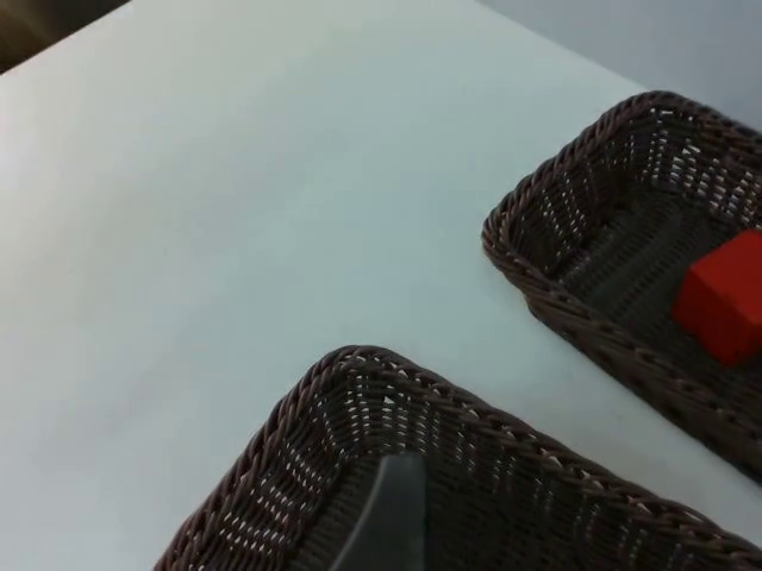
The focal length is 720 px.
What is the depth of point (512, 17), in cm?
65.4
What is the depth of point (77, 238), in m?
0.550
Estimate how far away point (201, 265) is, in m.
0.528
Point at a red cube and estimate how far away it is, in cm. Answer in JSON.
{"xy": [718, 306], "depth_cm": 41.1}
